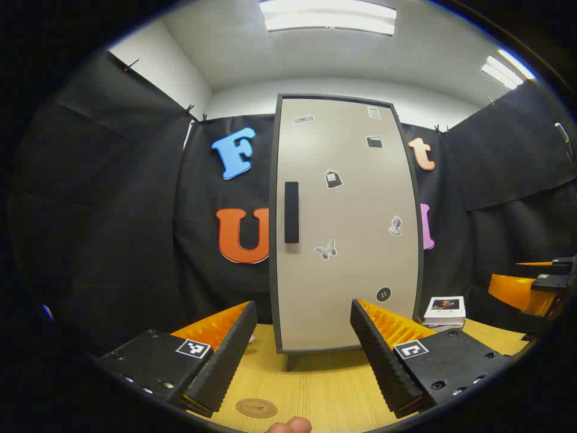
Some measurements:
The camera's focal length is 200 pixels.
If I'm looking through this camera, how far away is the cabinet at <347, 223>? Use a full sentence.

From where the picture was taken, the cabinet at <347, 223> is about 41.9 centimeters away.

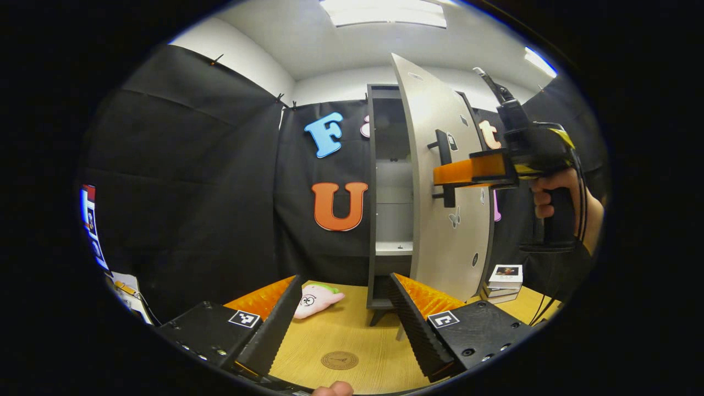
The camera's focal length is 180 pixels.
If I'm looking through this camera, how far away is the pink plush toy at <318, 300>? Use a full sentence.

From where the picture was taken, the pink plush toy at <318, 300> is about 53.9 centimeters away.

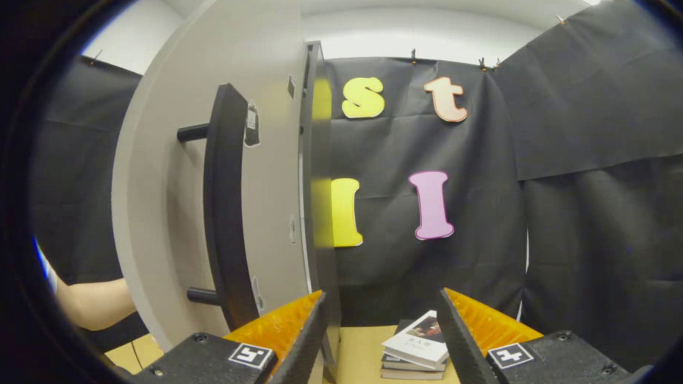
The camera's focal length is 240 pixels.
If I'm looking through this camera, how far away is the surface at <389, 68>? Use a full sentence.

From where the picture was taken, the surface at <389, 68> is about 96.9 centimeters away.

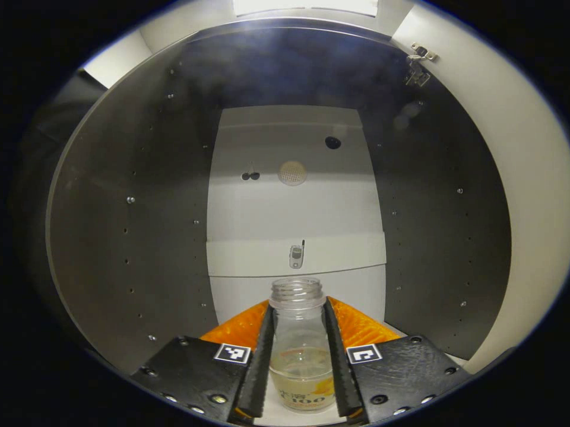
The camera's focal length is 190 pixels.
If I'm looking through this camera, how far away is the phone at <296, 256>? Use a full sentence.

From where the picture was taken, the phone at <296, 256> is about 31.0 centimeters away.

